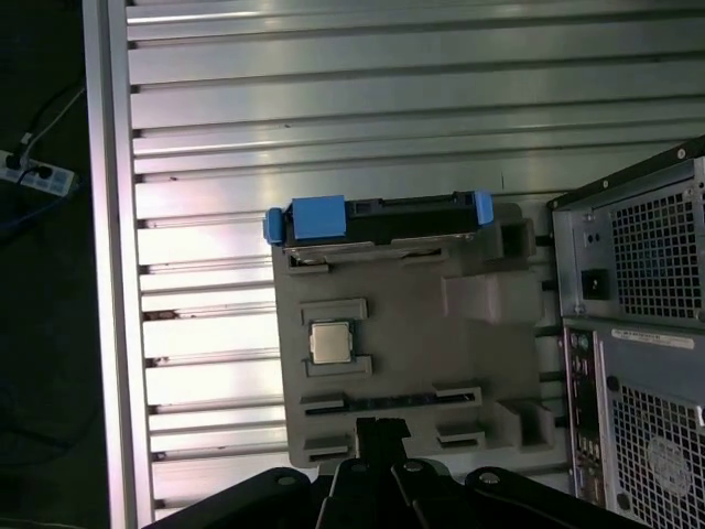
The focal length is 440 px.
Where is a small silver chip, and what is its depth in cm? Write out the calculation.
Location: (332, 338)
Edges: (330, 322), (330, 363)
Size in pixels = 363 − 322 = 41 px
Physical size ≈ 3.3 cm
Distance from the camera = focal length × physical size ÷ size in pixels = 440 × 3.3 ÷ 41 = 35.4 cm
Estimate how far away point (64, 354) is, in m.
1.18
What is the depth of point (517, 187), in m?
0.39
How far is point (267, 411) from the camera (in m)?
0.37
